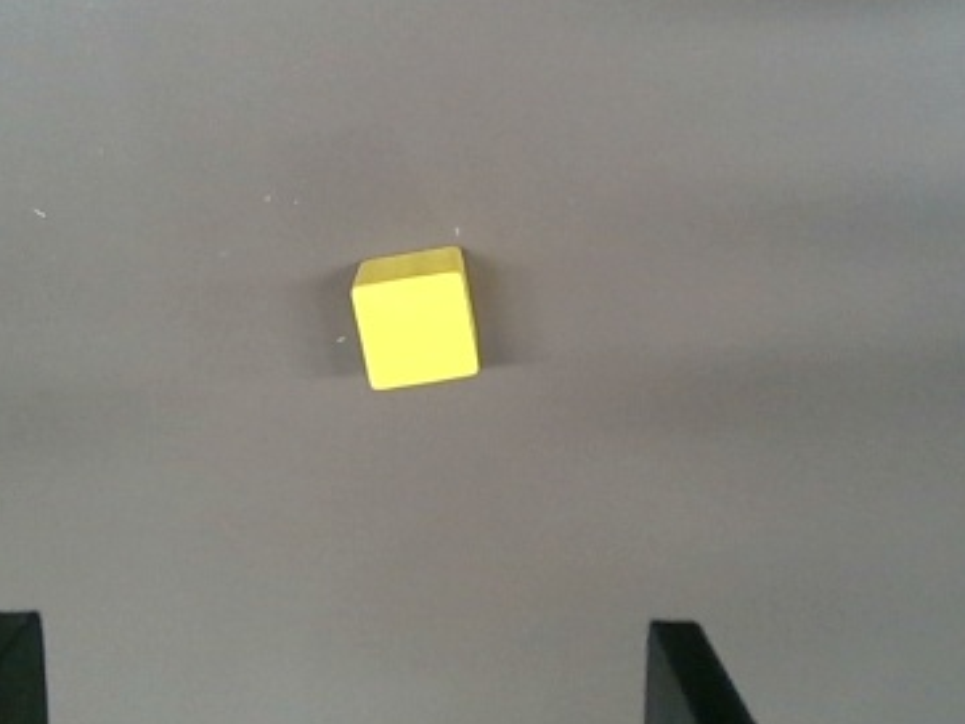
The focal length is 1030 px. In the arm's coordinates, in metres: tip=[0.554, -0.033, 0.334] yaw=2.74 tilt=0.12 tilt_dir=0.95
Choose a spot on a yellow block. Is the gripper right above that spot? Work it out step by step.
Yellow block: at (406, 295)
Spot straight below the gripper: (411, 235)
Error right in the image ≈ -0.001 m
Error up in the image ≈ -0.017 m
Image right, in the arm's axes = (cos(yaw), sin(yaw)) = (cos(2.74), sin(2.74)) = (-0.920, 0.391)
Image up, in the arm's axes = (-sin(yaw), cos(yaw)) = (-0.391, -0.920)
Move = error right · image right + error up · image up = -0.001 · (-0.920, 0.391) + (-0.017) · (-0.391, -0.920) = (0.008, 0.015) m
New position = tip + move = (0.554, -0.033) + (0.008, 0.015) = (0.562, -0.018) m
Length of the move = √(0.008² + 0.015²) = 0.017 m
Lined up (within 0.02 m)? 0.017 < 0.02, so yes
